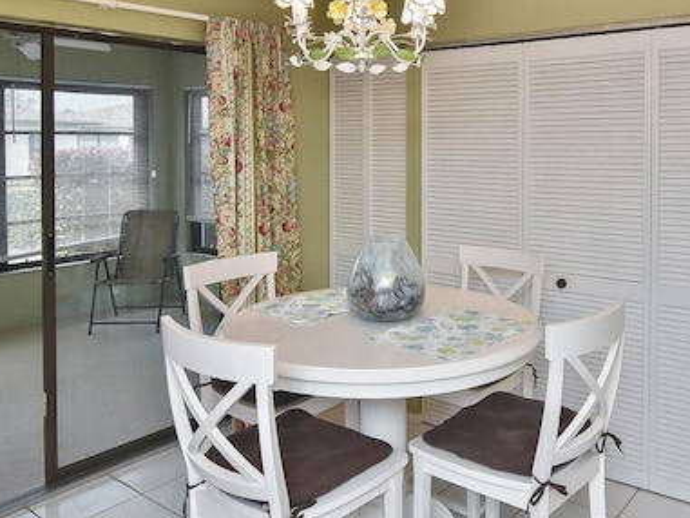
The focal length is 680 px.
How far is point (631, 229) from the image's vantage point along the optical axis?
9.14 feet

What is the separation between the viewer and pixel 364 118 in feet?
12.5

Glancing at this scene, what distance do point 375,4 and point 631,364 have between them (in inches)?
74.1

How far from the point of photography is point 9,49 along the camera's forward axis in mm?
3032

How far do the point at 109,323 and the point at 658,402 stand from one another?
8.39 ft

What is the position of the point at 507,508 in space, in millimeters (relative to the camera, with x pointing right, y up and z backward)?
(674, -1025, -2751)

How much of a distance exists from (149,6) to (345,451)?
220cm

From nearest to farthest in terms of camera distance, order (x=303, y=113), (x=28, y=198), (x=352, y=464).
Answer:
(x=352, y=464)
(x=28, y=198)
(x=303, y=113)

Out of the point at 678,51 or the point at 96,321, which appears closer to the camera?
the point at 678,51

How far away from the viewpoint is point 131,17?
10.2 ft

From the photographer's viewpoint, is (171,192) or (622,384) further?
(171,192)

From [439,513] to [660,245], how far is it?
141 centimetres

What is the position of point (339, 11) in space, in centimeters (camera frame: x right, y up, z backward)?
(-1, 76, -207)

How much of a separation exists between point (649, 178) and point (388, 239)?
119 centimetres

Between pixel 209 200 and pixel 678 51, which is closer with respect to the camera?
pixel 678 51

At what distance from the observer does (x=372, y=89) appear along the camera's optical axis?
148 inches

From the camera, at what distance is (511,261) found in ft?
9.81

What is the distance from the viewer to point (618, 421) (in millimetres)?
2924

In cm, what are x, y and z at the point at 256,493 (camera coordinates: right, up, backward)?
(-22, -60, -179)

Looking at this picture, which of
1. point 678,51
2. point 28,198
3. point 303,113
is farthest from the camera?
point 303,113

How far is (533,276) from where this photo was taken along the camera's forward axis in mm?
2930

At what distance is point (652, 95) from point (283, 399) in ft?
6.40

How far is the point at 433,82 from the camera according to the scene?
3.44 meters
